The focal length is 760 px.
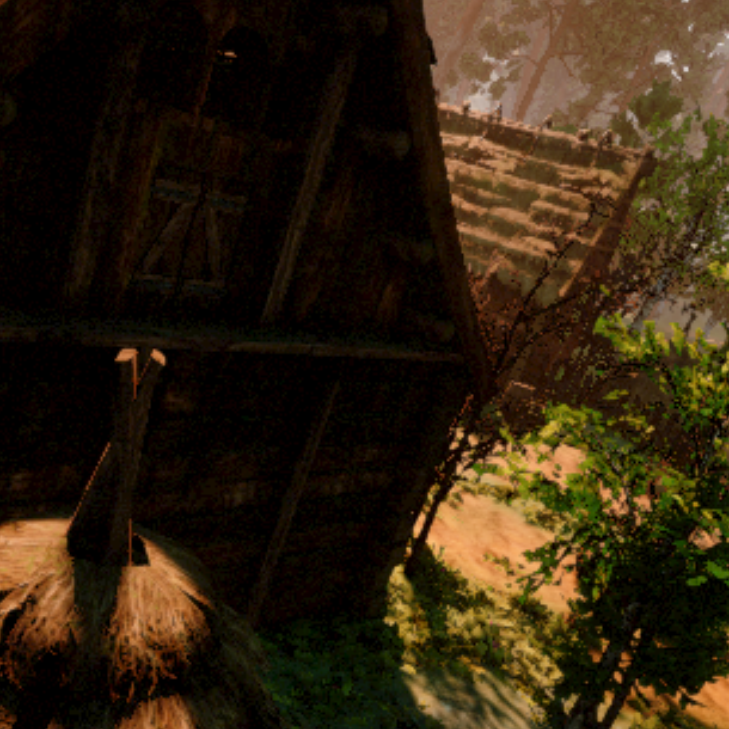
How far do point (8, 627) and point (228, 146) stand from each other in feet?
15.1

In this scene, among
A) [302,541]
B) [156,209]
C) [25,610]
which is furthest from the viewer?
[302,541]

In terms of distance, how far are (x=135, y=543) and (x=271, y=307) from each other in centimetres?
391

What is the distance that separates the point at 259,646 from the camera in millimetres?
3554

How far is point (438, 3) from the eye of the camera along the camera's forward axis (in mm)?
69762

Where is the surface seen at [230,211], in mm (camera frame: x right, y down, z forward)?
(-1206, -1303, 6665)

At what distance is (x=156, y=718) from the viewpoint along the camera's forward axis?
2.74 metres

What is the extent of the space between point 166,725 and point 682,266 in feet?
103

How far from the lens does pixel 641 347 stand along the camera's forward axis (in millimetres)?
8710

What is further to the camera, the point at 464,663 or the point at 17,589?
the point at 464,663

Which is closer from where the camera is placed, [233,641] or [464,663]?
[233,641]

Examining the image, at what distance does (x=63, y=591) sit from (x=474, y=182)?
25.5 meters

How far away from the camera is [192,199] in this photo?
248 inches

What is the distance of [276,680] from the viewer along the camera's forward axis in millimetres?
8115

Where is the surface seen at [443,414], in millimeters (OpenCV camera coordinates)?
(822, 624, 9240)

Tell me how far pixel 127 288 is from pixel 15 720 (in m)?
4.19

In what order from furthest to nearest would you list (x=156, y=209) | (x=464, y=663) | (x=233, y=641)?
(x=464, y=663), (x=156, y=209), (x=233, y=641)

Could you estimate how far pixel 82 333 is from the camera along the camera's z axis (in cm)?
543

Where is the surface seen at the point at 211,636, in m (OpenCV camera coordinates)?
(-0.66, 1.17, 3.12)

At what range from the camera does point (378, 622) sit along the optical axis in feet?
33.0

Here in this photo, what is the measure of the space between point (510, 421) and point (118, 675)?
1888 centimetres

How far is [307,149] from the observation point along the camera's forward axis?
690 centimetres
